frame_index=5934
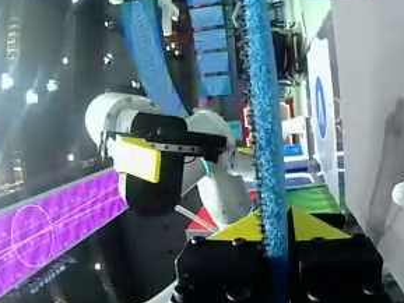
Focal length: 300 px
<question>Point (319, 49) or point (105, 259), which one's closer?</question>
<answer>Point (319, 49) is in front.</answer>
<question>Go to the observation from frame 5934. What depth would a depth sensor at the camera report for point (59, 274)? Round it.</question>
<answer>5.2 metres or so.</answer>
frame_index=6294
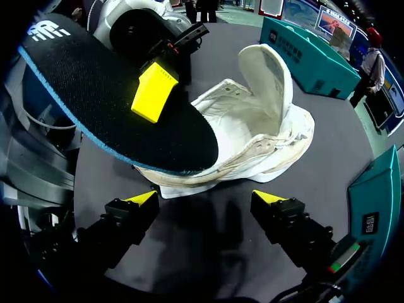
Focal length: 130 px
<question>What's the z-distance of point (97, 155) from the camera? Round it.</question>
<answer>Around 0.2 metres.</answer>
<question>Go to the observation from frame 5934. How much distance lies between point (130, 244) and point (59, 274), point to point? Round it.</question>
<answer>My estimate is 2.5 metres.</answer>
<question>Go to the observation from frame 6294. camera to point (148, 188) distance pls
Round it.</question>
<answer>It's roughly 0.2 metres from the lens.</answer>
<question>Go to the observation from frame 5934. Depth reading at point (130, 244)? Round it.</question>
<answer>Close to 7.4 metres.</answer>
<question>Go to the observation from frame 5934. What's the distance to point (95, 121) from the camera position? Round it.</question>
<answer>It's roughly 0.4 metres from the lens.</answer>
